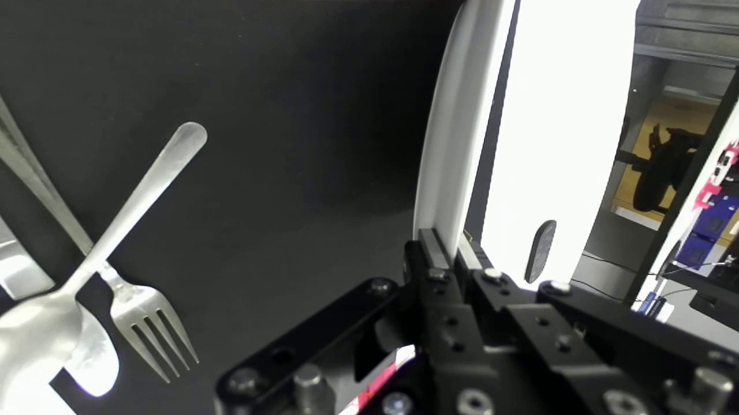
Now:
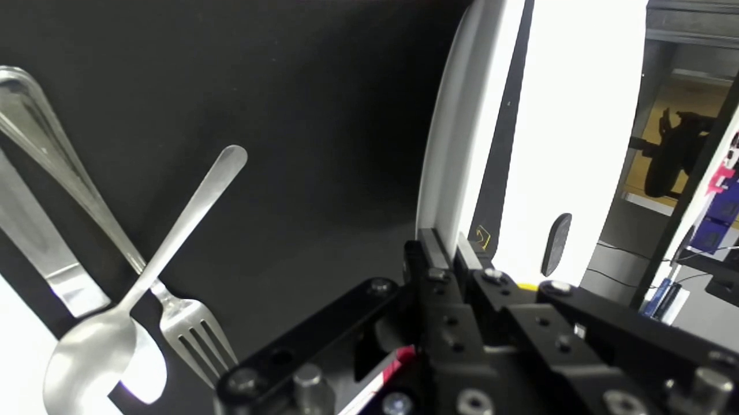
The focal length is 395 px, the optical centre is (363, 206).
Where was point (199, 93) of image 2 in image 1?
[157, 65]
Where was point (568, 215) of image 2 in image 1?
[553, 222]
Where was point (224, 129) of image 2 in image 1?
[187, 108]
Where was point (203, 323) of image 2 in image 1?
[159, 312]
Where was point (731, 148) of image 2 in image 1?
[718, 166]
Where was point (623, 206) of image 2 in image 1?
[611, 218]
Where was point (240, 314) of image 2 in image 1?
[201, 305]
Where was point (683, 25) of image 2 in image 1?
[675, 42]
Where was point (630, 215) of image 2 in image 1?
[617, 228]
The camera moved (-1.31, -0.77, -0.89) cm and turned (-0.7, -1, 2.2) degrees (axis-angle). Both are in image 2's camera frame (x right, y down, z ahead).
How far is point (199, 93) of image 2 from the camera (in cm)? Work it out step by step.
In image 1: (157, 65)
Lens distortion: small
Without the rotation = (157, 65) rotated by (0.7, 1, -2.2) degrees = (160, 69)
Disparity in x = 160 - 199 = -39 px
Pixels from centre = 160 - 363 = -203 px
Depth = (focal length · move right - pixels from centre · move ahead) / disparity = (395 · (-1.31) - (-203) · (-0.89)) / (-39) = (-517.45 - 180.67) / (-39) = -698.12 / (-39) = 17.9 cm
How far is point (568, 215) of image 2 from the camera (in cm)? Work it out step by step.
In image 1: (553, 222)
Lens distortion: small
Without the rotation = (553, 222) rotated by (0.7, 1, -2.2) degrees = (562, 210)
Disparity in x = 562 - 568 = -6 px, too small to triangulate
Estimated depth ≈ 57.4 cm
